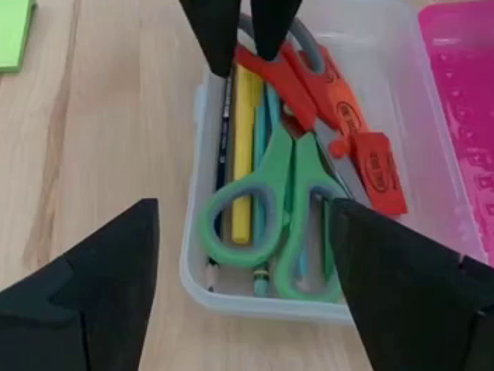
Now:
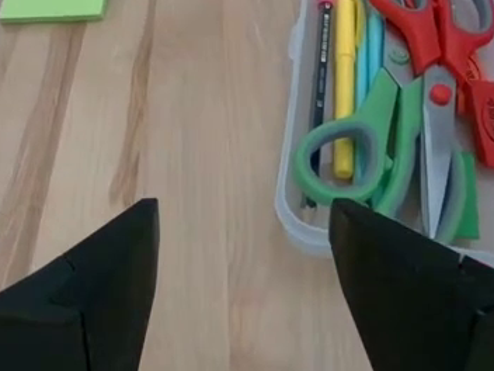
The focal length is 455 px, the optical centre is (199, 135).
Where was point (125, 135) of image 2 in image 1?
[40, 193]
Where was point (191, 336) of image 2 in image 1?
out of view
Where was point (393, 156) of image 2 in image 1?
[291, 212]
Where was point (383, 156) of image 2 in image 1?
[281, 213]
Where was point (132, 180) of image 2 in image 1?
[47, 241]
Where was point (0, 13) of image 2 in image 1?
out of view
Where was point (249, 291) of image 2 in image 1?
[159, 348]
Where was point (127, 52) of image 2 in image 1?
[42, 106]
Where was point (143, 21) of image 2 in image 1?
[60, 73]
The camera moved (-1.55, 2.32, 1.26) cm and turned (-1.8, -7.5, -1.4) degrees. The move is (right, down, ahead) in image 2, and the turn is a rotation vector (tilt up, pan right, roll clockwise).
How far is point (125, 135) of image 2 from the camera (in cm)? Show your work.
In image 1: (40, 193)
Lens distortion: small
Without the rotation = (40, 193) rotated by (1.8, 7.5, 1.4) degrees = (104, 174)
Shift in y = 174 - 135 = 39 px
Pixels from centre = 174 - 135 = 39 px
Depth = (focal length × move down - pixels from centre × move ahead) / shift = (455 × 2.32 - 39 × 1.26) / 39 = (1055.6 - 49.14) / 39 = 1006.46 / 39 = 25.8 cm
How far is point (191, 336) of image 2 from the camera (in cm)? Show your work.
In image 1: out of view, so can't triangulate
Estimated depth ≈ 19.4 cm
